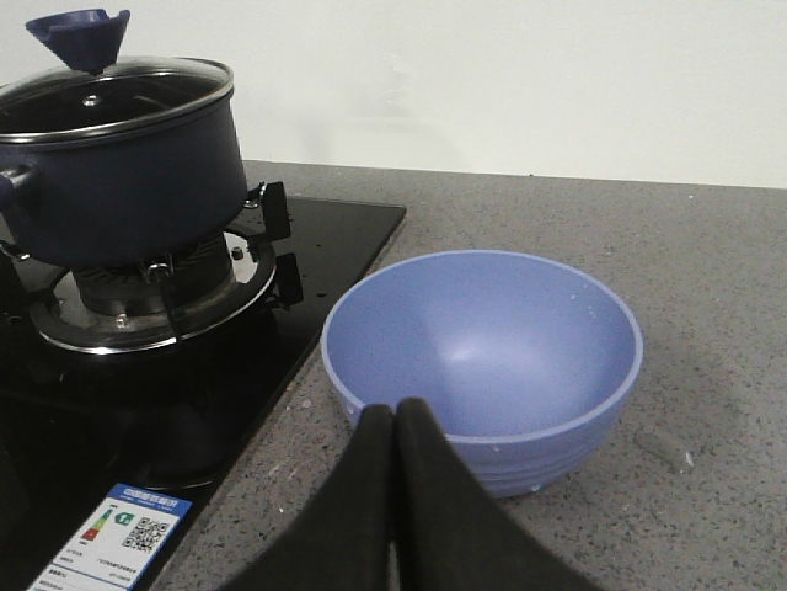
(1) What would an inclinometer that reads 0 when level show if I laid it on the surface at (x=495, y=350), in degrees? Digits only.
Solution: 49
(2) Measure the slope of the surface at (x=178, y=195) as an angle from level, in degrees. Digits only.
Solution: 88
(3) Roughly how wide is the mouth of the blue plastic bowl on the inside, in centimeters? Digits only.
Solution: 14.4
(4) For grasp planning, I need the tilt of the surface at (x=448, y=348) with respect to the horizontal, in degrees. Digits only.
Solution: 55
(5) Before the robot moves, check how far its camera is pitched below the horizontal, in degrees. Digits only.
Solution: 33
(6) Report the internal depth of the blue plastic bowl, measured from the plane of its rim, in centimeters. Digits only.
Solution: 6.7
